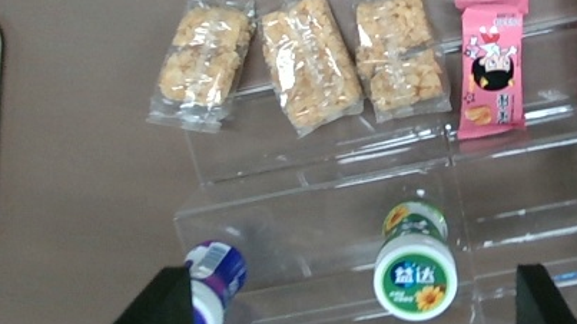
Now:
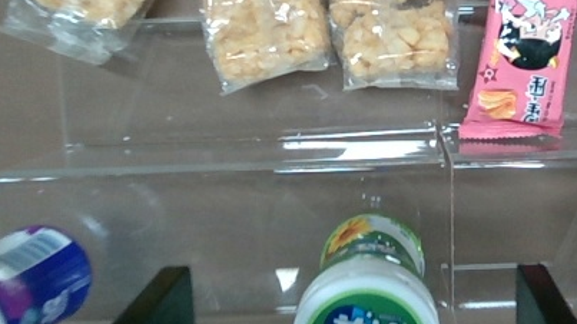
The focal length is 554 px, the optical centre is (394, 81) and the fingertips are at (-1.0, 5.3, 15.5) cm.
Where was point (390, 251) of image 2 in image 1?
[421, 226]
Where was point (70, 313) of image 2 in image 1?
[240, 288]
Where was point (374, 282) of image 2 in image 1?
[414, 247]
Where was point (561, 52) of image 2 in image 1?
[515, 75]
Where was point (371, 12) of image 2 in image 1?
[385, 66]
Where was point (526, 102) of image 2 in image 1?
[497, 111]
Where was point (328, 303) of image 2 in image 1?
[391, 261]
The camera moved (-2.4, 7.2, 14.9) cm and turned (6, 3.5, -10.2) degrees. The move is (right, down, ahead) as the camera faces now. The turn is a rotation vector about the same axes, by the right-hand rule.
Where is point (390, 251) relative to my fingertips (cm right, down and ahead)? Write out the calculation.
Match in image 1: (421, 226)
Lens distortion: small
Corrected for the turn = (421, 226) rotated by (-6, -3.5, 10.2) degrees = (355, 289)
Shift in y = 289 - 251 = 38 px
Pixels from centre = 289 - 81 = 208 px
Depth = (focal length * move down - pixels from centre * move ahead) / shift = (554 * 7.2 - 208 * 14.9) / 38 = (3988.8 - 3099.2) / 38 = 889.6 / 38 = 23.4 cm
Right of the camera = (x - centre x) * depth / focal length = (390 - 394) * 23.4 / 554 = -0.2 cm
Down from the camera = (y - centre y) * depth / focal length = (251 - 81) * 23.4 / 554 = 7.2 cm
From the fingertips = (right, down, depth) - fingertips = (-0.2, 7.2, 23.4) - (-1.0, 5.3, 15.5) = (0.8, 1.9, 7.9) cm
If I closed now, would that point be between the fingertips? no
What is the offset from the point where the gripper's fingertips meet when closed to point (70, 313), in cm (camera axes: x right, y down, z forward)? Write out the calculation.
Match in image 1: (240, 288)
Lens distortion: small
Corrected for the turn = (240, 288) rotated by (-6, -3.5, 10.2) degrees = (153, 326)
Shift in x = 153 - 70 = 83 px
Pixels from centre = 153 - 394 = -241 px
Depth = (focal length * move right - pixels from centre * move ahead) / shift = (554 * (-2.4) - (-241) * 14.9) / 83 = (-1329.6 - (-3590.9)) / 83 = 2261.3 / 83 = 27.2 cm
Right of the camera ≈ -16.1 cm
Down from the camera ≈ 11.6 cm
From the fingertips = (right, down, depth) - fingertips = (-16.1, 11.6, 27.2) - (-1.0, 5.3, 15.5) = (-15.1, 6.3, 11.7) cm
If I closed now, would that point be between the fingertips? no
